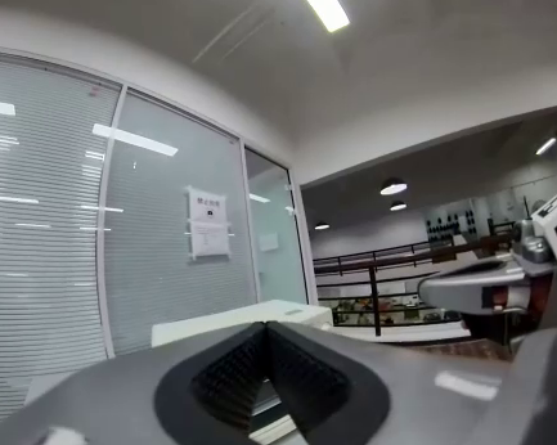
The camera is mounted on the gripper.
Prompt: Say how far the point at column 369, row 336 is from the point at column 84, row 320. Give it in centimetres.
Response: Best guess: 250.5cm.

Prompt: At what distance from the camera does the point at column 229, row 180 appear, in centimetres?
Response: The camera is 152.9cm from the point at column 229, row 180.

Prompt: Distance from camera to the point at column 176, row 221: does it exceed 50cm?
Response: yes

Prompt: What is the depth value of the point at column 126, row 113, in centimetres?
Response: It's roughly 89.6cm from the lens.

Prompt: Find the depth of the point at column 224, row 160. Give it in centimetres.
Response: It's roughly 153.4cm from the lens.

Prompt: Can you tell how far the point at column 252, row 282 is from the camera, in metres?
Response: It's about 1.482m away.

